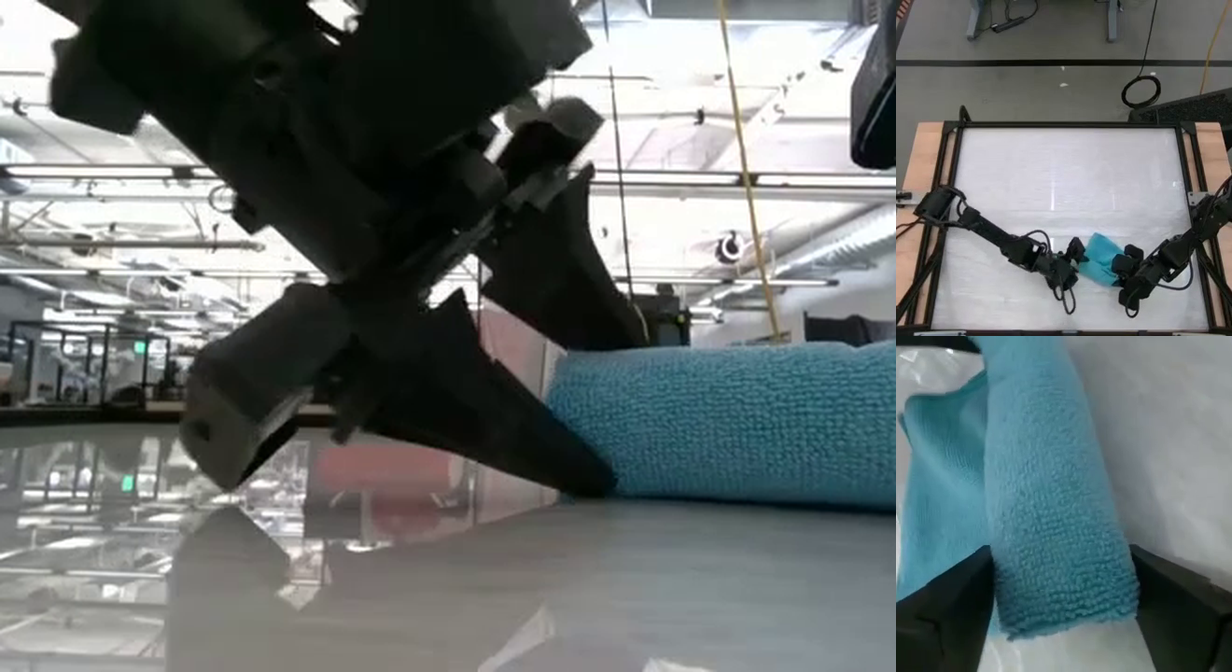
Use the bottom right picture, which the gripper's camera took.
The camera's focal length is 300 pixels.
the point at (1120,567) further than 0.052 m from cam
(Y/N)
Y.
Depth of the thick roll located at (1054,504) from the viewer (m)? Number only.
0.094
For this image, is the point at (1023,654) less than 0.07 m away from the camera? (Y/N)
N.
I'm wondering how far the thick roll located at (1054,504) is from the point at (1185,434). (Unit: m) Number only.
0.059
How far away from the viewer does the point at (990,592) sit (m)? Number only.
0.088
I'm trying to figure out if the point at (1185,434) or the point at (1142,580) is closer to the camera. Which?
point at (1142,580)
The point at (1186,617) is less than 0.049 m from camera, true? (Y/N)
N.
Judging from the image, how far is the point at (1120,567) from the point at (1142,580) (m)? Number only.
0.009
